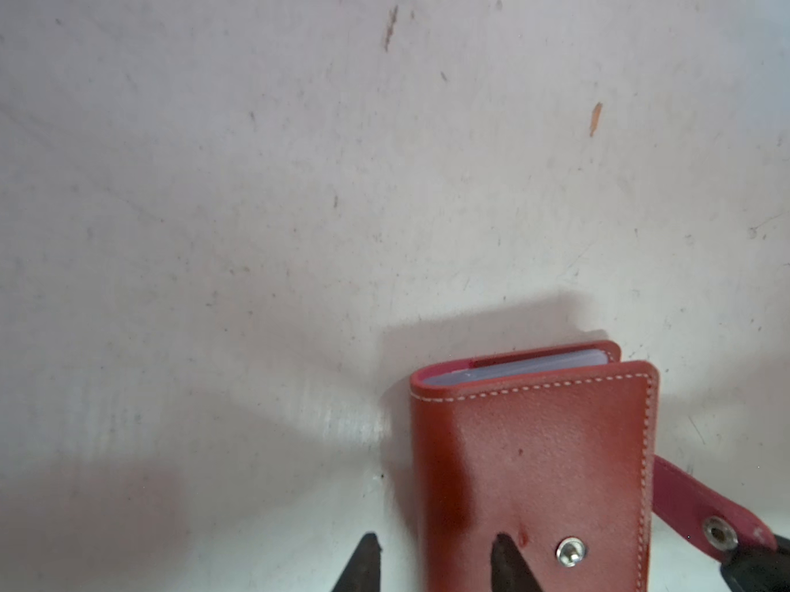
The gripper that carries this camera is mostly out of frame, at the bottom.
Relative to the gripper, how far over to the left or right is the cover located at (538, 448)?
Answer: 29 mm right.
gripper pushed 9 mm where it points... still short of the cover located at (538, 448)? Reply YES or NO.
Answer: YES.
